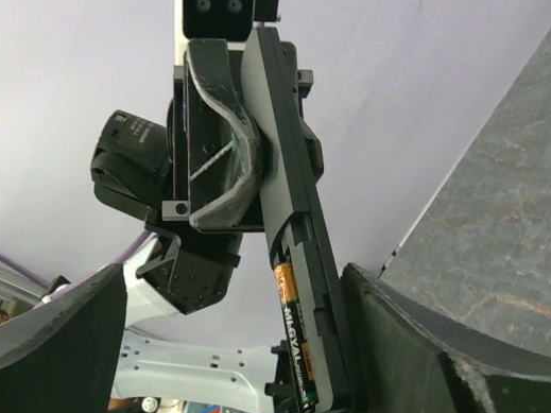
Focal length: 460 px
[request] What's the depth to the surface at <497, 272>, in centimetres?
[reply] From the look of it, the surface at <497, 272> is 48.8 centimeters from the camera.
[request] please estimate depth for the surface at <391, 263>
[centimetres]
[reply] The distance from the camera to the surface at <391, 263> is 69.5 centimeters.
[request] Let me know the depth of the surface at <316, 221>. [centimetres]
[reply] The surface at <316, 221> lies at roughly 13.5 centimeters from the camera.
[request] Say how far the surface at <391, 125> is from the surface at <324, 138>. [centimetres]
[reply] In the real scene, the surface at <391, 125> and the surface at <324, 138> are separated by 10.2 centimeters, point to point.
[request] How far off is the surface at <516, 303> from the surface at <18, 27>, in centimetres?
[reply] distance from the surface at <18, 27> to the surface at <516, 303> is roughly 71.8 centimeters
